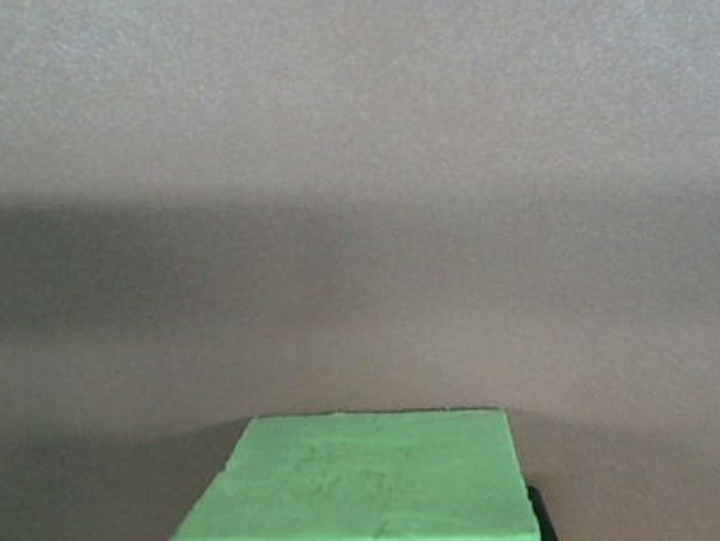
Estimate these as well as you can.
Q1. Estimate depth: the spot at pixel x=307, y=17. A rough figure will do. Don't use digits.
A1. six inches

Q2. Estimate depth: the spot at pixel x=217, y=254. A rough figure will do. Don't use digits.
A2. six inches

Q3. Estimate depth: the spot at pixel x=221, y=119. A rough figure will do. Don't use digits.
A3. six inches

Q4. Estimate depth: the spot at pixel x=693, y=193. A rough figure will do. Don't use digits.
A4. six inches

